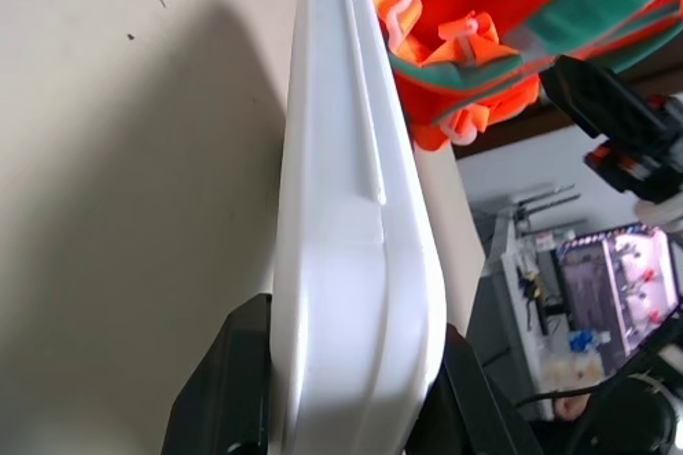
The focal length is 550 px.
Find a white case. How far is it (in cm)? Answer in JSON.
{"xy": [357, 320], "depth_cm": 8.9}
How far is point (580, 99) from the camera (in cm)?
36.1
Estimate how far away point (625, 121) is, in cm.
35.6
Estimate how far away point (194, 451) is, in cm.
7.9
